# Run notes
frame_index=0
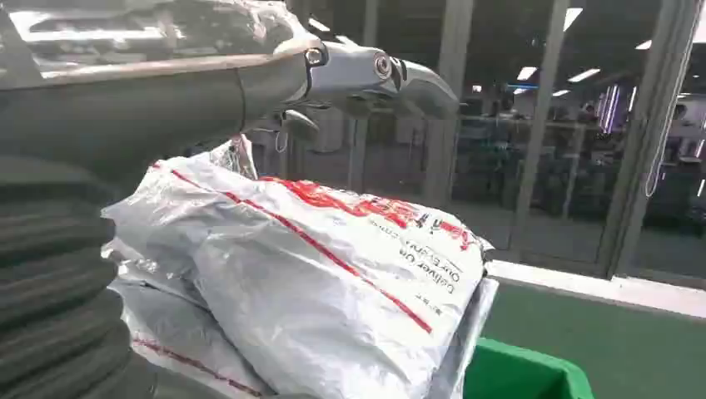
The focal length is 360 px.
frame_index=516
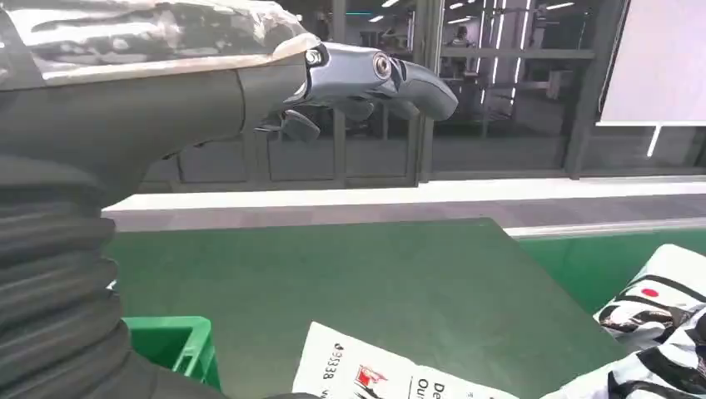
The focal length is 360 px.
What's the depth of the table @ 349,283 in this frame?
About 0.60 meters.
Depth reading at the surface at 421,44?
About 2.79 meters.
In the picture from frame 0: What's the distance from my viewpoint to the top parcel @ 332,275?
About 0.24 meters.
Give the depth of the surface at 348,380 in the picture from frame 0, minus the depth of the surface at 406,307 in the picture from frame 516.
-0.34 meters.
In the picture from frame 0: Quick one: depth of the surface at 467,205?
About 3.07 meters.
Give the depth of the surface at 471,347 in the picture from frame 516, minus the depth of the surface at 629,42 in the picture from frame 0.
-2.04 meters.
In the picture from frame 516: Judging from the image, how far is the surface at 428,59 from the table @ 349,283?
About 2.57 meters.
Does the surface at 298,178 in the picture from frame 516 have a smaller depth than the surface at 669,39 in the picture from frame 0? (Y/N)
N.
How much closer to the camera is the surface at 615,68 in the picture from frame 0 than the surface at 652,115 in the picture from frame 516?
0.52 meters.
